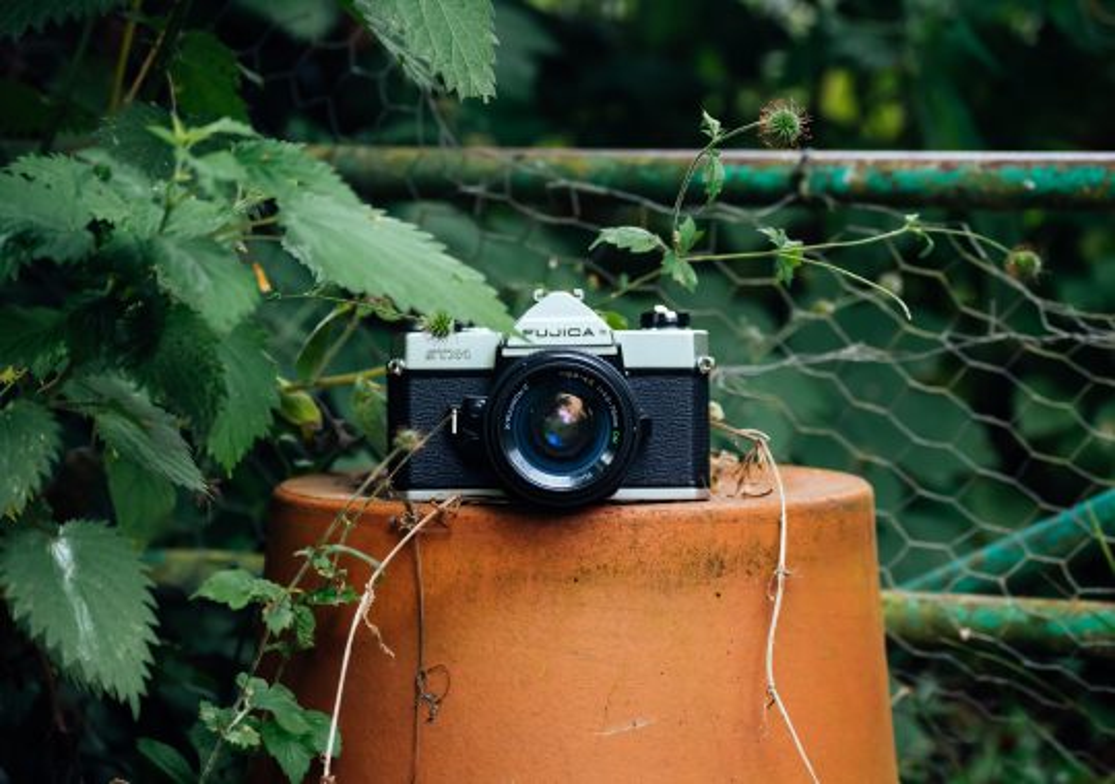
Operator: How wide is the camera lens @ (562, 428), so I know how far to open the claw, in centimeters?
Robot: ~6.4 cm.
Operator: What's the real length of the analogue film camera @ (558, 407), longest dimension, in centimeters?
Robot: ~13.3 cm.
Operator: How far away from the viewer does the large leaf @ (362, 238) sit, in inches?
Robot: ~36.0 in.
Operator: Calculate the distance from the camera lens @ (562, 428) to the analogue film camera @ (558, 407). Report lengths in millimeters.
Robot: ~9 mm.
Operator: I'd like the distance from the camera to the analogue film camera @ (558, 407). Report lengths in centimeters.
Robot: ~102.8 cm.
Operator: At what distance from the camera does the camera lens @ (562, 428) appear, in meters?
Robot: ~1.028 m.
